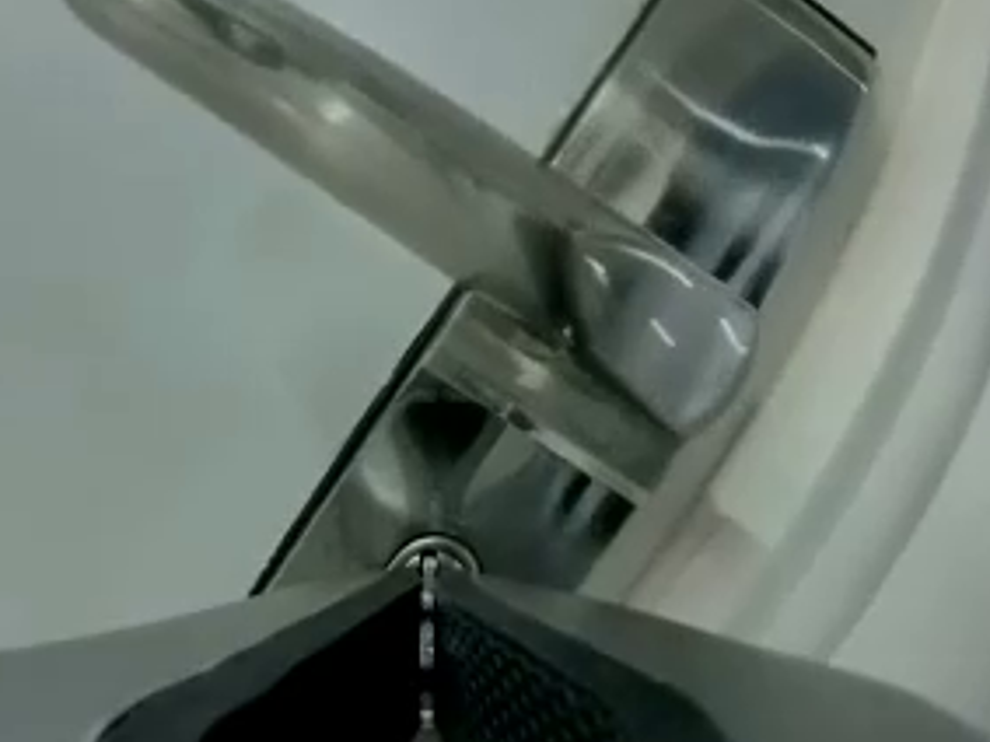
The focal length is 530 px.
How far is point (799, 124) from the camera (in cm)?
12.3
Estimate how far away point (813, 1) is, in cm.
12.7
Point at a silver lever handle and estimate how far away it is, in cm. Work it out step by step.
Position in the image: (606, 295)
Edge pixels: (360, 211), (443, 94)
Span in the image = sqrt((443 - 360)^2 + (211 - 94)^2) = 143 px
Physical span: about 1.9 cm
Distance = focal length * physical span / span in the image = 530 * 1.9 / 143 = 7.0 cm
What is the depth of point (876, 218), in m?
0.120
